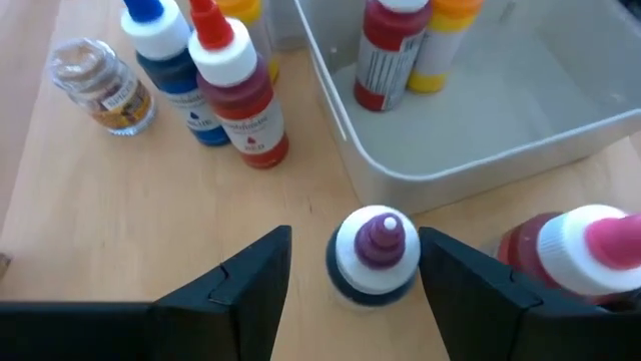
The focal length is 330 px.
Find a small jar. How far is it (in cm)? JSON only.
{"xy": [101, 84], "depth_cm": 19.6}
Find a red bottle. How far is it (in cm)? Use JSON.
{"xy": [395, 23], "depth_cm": 16.5}
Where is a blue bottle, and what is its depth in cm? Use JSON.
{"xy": [154, 24], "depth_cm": 14.5}
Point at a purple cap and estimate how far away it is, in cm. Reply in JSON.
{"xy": [379, 242], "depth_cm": 9.1}
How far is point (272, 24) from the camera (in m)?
0.232
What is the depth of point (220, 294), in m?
0.062
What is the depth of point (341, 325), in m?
0.182
